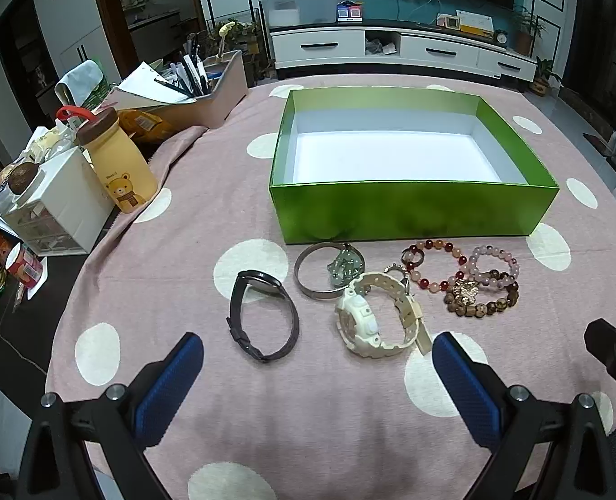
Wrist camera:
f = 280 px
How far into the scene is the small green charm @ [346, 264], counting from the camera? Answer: 23.2 centimetres
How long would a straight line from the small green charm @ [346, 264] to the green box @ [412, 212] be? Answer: 7.1 centimetres
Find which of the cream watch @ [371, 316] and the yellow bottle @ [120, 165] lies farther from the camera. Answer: the yellow bottle
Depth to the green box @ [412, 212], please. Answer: 22.1 centimetres
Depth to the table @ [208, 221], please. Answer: 29.6 centimetres
